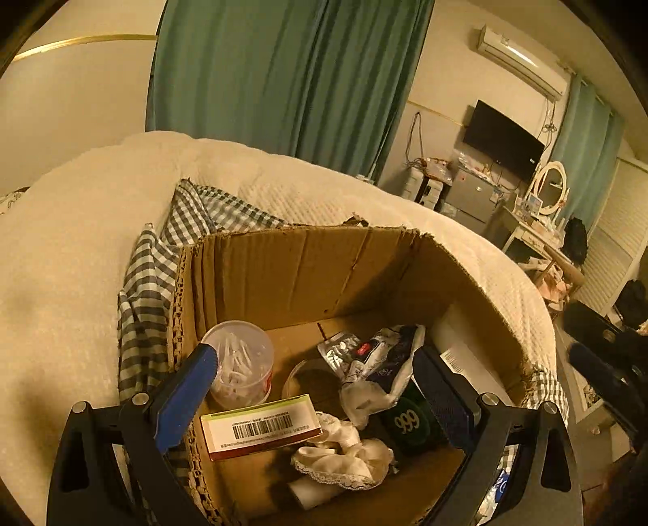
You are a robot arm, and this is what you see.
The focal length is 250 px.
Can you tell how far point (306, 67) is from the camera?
about 1.64 m
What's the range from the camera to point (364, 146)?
about 2.03 m
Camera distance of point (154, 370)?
about 0.19 m
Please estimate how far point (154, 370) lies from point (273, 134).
about 2.15 m
